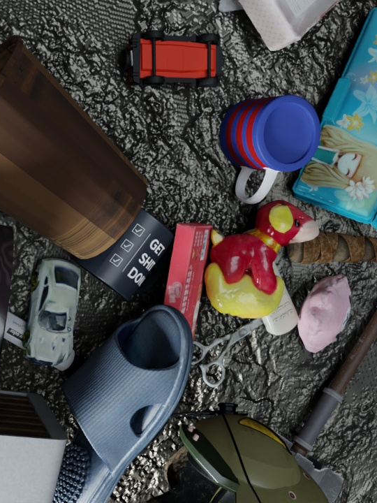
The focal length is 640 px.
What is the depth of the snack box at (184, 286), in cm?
65.9
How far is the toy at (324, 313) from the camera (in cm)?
72.9
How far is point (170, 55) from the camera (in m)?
0.607
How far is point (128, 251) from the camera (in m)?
0.609
